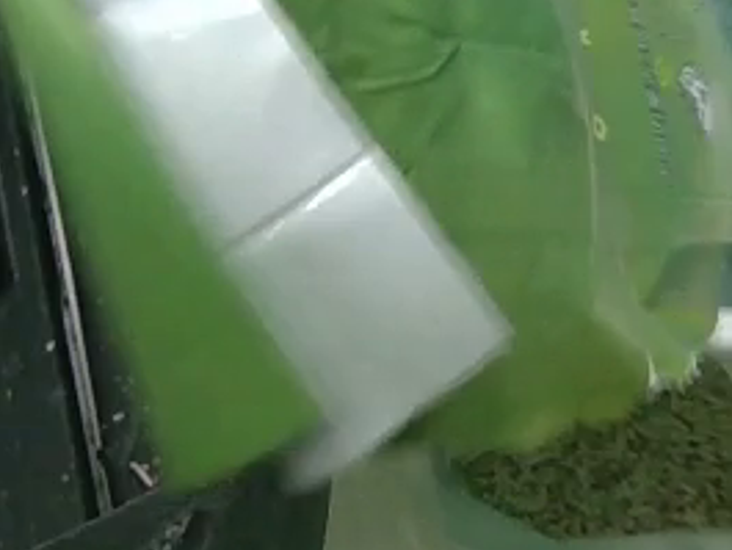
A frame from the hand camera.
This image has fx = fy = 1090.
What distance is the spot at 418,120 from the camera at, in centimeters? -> Roughly 10.2 centimeters
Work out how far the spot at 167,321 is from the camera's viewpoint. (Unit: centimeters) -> Roughly 9.1 centimeters
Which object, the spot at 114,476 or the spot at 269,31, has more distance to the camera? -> The spot at 114,476
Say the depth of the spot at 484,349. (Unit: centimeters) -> Roughly 9.5 centimeters
